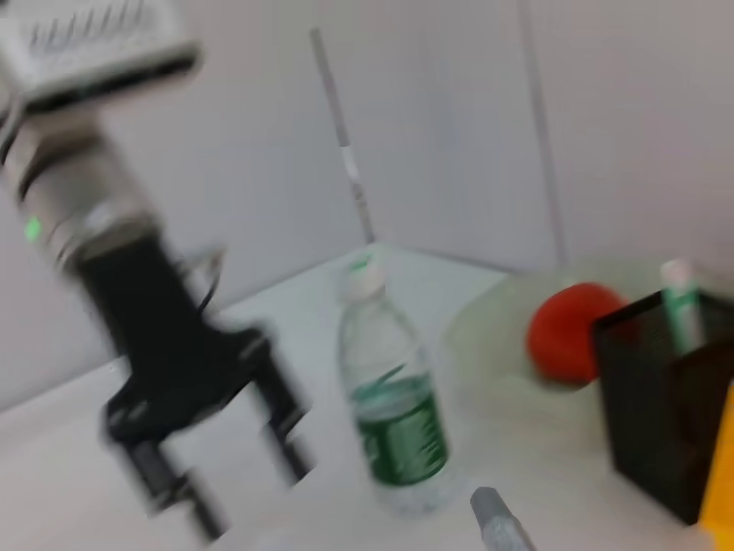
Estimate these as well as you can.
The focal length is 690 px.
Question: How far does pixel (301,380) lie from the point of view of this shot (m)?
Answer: 0.719 meters

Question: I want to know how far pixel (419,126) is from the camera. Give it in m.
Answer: 0.875 meters

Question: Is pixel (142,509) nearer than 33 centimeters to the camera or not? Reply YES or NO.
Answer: NO

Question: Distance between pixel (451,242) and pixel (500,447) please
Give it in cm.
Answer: 42.7 centimeters

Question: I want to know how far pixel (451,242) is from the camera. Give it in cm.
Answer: 91.7 centimeters

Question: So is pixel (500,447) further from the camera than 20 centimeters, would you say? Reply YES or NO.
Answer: YES

